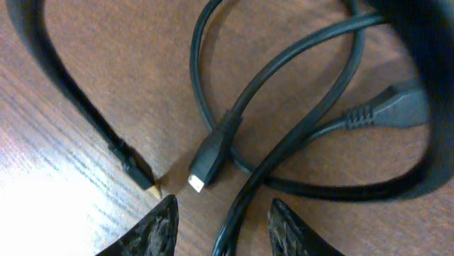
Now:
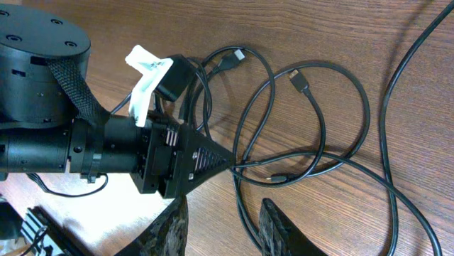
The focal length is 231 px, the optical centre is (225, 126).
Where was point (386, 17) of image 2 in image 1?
out of view
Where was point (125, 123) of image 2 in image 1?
moved
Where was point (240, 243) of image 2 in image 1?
out of view
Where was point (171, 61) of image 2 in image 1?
moved
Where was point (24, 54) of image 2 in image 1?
out of view
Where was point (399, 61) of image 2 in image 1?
out of view
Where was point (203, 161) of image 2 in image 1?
moved
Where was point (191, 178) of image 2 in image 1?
moved
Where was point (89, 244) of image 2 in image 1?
out of view
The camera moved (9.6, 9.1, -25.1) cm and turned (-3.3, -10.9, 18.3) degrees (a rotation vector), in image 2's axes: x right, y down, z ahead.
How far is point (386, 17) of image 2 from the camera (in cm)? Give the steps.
Match in image 1: out of view, so can't triangulate
Depth ≈ 25.1 cm
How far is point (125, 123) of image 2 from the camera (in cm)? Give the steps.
Match in image 1: it moved, so can't triangulate
Depth ≈ 20.8 cm
